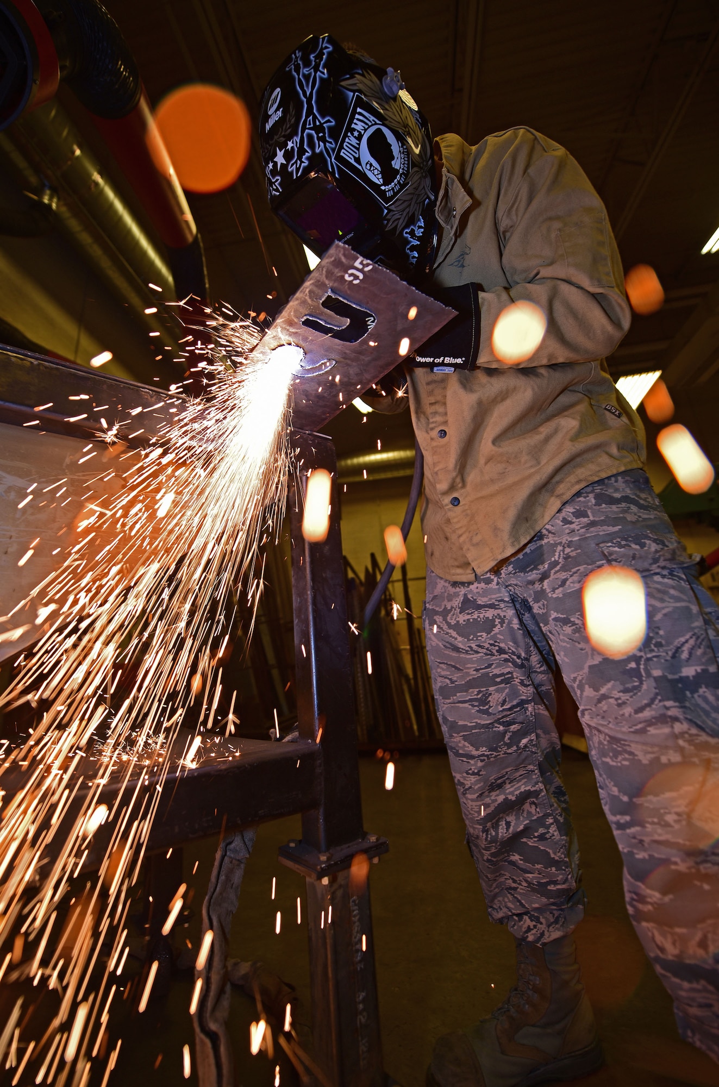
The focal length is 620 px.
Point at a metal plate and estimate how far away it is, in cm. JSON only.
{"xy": [348, 330], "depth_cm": 72.9}
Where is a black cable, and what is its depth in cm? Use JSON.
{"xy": [405, 531], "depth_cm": 114.6}
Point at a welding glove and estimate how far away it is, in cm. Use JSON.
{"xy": [453, 332], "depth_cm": 79.2}
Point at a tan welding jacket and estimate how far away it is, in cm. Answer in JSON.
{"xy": [539, 395], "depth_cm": 85.6}
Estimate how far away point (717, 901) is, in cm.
63.0
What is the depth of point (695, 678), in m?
0.67
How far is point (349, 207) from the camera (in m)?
0.89
